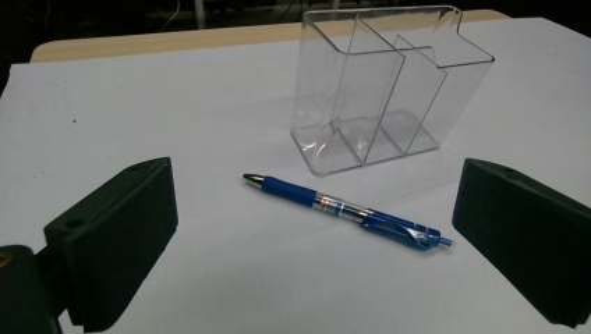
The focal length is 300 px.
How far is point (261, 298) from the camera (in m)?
0.171
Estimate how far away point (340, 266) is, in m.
0.189
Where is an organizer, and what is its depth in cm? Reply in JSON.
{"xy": [392, 71], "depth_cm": 19.1}
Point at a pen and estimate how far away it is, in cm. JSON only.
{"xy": [421, 237], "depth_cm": 19.9}
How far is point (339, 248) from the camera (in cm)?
19.8
